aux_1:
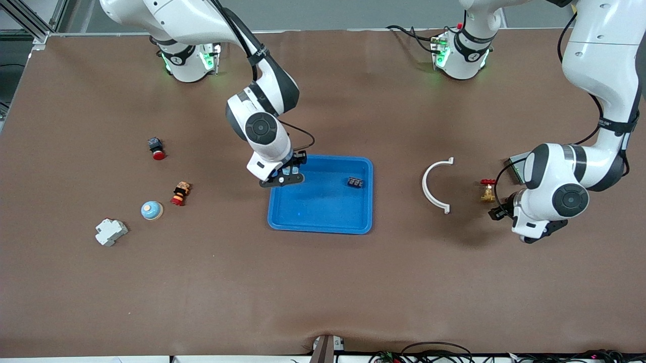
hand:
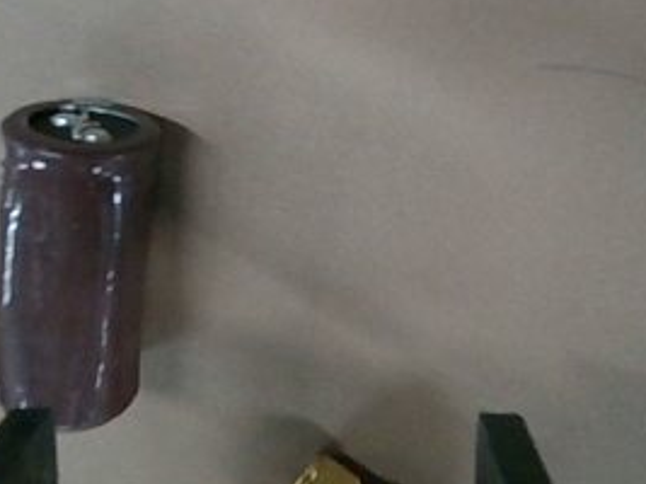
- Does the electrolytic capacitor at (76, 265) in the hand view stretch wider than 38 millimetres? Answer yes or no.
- no
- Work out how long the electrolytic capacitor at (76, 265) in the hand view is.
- Looks like 67 millimetres.
